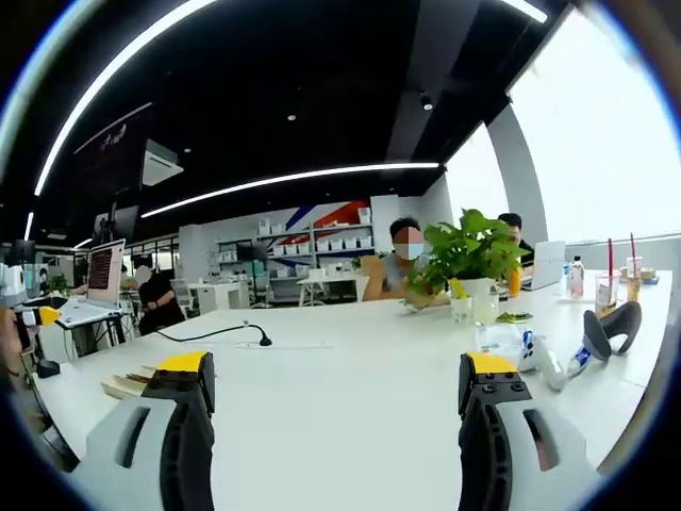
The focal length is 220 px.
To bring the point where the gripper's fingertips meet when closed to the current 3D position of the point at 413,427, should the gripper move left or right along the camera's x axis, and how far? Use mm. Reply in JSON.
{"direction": "right", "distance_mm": 84}

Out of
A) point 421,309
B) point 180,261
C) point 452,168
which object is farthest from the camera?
point 180,261

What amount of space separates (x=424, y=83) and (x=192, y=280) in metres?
6.259

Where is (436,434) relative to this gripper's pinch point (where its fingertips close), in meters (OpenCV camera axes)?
(0.107, 0.162, 0.057)

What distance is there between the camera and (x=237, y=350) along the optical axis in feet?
1.779

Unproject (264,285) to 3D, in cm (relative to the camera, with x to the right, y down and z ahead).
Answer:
(-162.8, 67.9, 471.6)

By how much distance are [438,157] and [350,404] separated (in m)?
4.367

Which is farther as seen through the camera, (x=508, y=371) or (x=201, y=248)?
(x=201, y=248)

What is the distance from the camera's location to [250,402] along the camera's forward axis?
0.962 feet

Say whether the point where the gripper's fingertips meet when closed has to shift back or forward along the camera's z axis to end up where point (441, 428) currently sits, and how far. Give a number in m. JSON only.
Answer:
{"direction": "forward", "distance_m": 0.067}

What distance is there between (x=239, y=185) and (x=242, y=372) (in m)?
4.160

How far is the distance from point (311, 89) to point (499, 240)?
2.292 metres

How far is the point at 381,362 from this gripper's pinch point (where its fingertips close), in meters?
0.360

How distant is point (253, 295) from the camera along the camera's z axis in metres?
4.339

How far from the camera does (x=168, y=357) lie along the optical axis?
438 mm

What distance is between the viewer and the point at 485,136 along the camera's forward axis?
2.319 metres

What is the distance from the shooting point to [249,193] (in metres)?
4.821

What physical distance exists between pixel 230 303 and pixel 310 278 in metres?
1.515

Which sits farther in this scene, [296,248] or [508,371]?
[296,248]

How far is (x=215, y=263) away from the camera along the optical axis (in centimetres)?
522.3

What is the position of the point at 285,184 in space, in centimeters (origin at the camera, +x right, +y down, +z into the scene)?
(-118.1, -157.5, 475.6)

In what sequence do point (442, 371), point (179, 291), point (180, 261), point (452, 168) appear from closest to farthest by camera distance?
point (442, 371)
point (179, 291)
point (452, 168)
point (180, 261)

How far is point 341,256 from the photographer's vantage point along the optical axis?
519.1cm

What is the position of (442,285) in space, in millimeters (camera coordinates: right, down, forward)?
(381, 114, 758)

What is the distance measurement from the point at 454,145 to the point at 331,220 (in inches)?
129.19

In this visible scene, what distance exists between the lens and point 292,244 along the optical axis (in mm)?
5271

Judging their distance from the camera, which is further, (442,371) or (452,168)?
(452,168)
